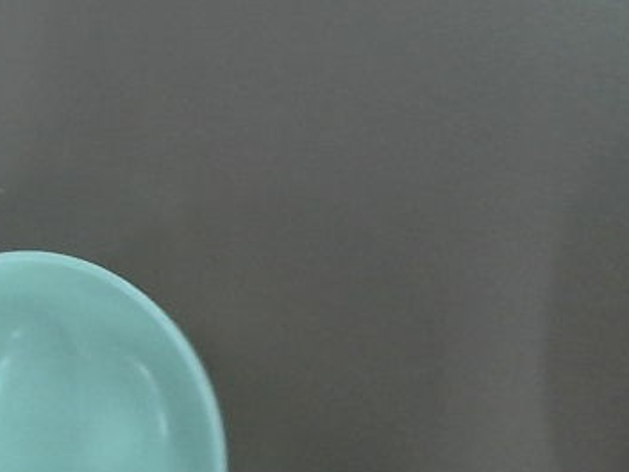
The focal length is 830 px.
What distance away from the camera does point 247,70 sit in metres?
0.318

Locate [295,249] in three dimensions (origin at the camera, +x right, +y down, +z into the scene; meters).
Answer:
(-0.007, 0.005, 0.312)

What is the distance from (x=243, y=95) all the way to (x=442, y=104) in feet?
0.247

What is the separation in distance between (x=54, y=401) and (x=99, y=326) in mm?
38

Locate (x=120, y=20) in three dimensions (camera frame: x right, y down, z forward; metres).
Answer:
(-0.079, -0.088, 0.326)

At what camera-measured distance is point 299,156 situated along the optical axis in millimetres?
314

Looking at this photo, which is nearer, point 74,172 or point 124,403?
point 124,403

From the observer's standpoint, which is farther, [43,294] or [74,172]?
[74,172]

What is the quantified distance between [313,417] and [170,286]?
7.2 cm

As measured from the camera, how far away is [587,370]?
29.8 centimetres

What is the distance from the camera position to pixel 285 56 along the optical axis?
0.317m

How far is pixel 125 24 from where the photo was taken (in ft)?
1.068

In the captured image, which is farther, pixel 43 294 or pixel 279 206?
pixel 279 206

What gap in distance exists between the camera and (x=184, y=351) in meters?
0.276

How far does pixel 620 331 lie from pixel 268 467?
13.3 cm

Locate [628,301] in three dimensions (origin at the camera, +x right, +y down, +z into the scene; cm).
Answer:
(10.7, 2.2, 29.7)

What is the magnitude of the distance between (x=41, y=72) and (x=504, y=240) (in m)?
0.194

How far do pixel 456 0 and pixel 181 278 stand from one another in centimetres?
14.8

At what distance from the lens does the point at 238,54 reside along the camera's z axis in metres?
0.319

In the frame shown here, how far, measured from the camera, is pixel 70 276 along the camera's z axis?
277mm

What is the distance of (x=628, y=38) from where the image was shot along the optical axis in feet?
0.994
